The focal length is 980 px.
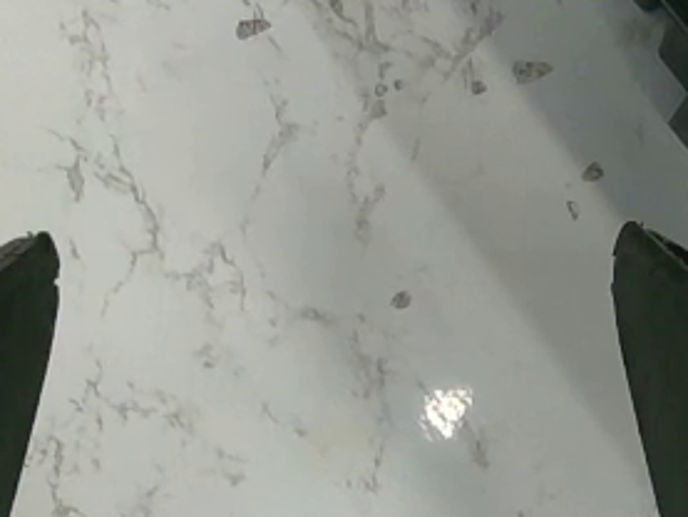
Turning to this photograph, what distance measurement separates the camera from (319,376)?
0.283 meters

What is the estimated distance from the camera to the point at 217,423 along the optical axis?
0.950 feet

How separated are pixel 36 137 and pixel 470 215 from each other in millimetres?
140

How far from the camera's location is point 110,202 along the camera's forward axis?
301mm

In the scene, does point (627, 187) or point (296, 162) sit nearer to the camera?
point (627, 187)

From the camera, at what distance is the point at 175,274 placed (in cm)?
29.5

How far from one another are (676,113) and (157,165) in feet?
0.497

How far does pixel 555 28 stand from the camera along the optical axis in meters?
0.272

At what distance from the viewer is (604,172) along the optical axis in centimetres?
26.8

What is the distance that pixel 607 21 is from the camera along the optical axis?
269 millimetres

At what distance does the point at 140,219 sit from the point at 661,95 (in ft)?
0.515

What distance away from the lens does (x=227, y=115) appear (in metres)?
0.293

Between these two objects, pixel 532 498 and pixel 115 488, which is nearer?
pixel 532 498

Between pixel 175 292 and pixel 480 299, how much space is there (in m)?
0.091

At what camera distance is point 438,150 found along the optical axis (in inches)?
10.96

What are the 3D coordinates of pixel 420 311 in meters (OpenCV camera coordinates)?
(0.022, 0.014, 0.278)

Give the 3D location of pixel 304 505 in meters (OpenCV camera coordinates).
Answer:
(-0.011, 0.068, 0.283)

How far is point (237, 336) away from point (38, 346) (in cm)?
14.6

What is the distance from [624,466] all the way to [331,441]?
0.079m

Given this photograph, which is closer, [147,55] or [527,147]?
[527,147]

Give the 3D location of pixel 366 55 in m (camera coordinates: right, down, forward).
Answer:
(0.007, -0.060, 0.284)
